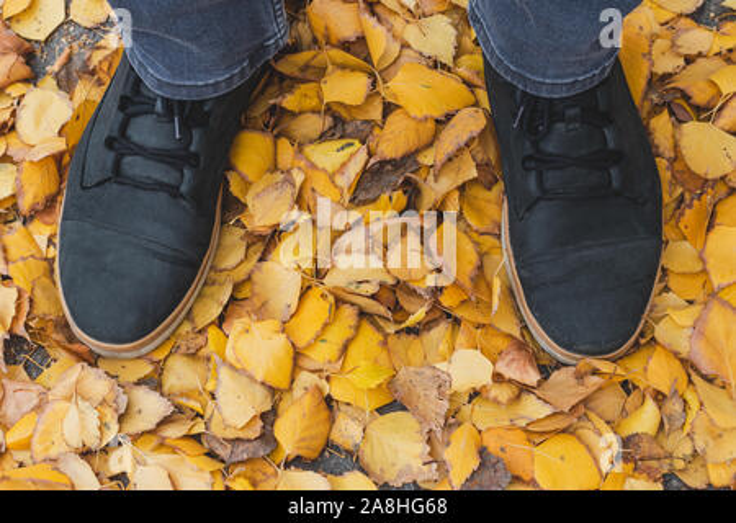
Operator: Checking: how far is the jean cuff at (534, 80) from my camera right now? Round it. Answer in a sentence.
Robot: The depth is 60 cm.
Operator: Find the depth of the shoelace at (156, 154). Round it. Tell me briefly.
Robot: 64 cm, roughly.
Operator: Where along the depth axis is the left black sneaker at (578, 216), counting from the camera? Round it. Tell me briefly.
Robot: Looks like 63 cm.
